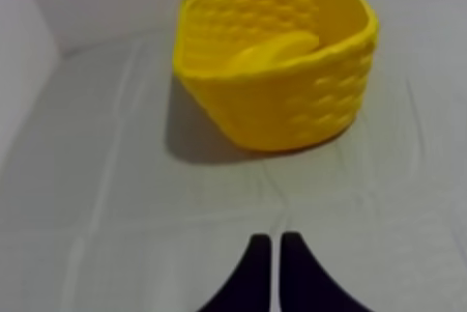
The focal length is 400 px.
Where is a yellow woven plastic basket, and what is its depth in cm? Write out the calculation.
Location: (279, 111)
Opposite edges: (173, 64), (372, 64)
Size in pixels = 372 - 173 = 199 px
True size: about 18.0 cm
Depth = focal length * true size / size in pixels = 400 * 18.0 / 199 = 36.2 cm
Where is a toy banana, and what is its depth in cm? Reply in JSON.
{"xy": [275, 50], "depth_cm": 51.3}
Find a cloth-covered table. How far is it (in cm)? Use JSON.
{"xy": [78, 235], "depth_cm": 38.1}
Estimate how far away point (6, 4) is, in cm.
50.7
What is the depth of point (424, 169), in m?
0.36
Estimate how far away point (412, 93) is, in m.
0.43
